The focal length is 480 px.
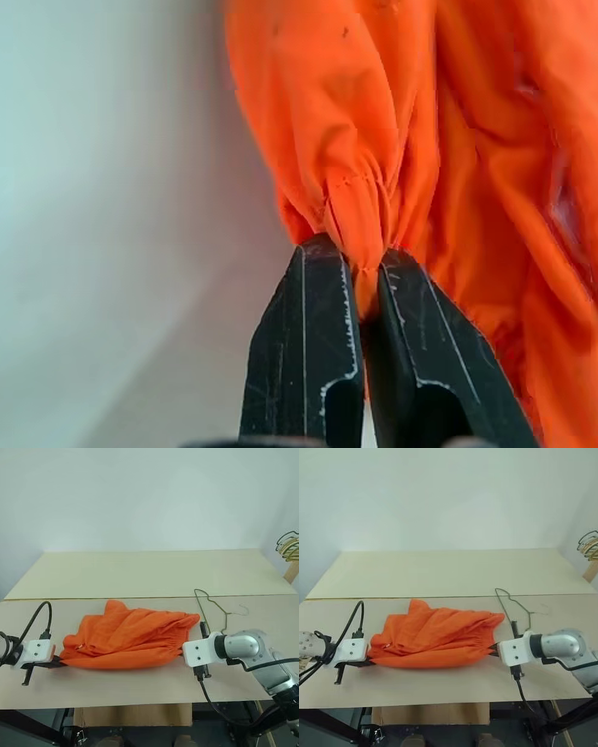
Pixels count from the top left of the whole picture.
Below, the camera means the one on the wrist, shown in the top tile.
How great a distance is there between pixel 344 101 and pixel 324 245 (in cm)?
2.8

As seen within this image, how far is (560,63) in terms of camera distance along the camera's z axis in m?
0.124

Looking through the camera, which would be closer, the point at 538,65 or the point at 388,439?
the point at 388,439

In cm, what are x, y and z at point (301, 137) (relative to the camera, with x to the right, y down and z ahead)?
(0.1, -1.6, 8.9)

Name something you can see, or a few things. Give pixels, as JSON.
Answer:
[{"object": "shorts", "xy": [441, 116]}]

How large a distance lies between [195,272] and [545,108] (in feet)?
0.340

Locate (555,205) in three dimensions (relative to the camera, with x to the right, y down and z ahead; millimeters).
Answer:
(67, -5, 121)

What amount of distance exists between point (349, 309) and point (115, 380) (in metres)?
0.079

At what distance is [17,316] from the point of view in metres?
0.109

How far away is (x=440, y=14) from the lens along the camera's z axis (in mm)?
126

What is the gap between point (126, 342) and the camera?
0.398 feet

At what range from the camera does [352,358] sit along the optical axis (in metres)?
0.061

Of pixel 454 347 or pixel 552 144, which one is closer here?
pixel 454 347

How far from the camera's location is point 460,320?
0.069m

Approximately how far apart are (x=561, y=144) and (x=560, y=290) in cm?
3.8

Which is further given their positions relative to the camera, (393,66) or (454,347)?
(393,66)

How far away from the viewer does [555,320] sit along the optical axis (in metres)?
0.117

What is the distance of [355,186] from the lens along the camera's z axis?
8.7cm
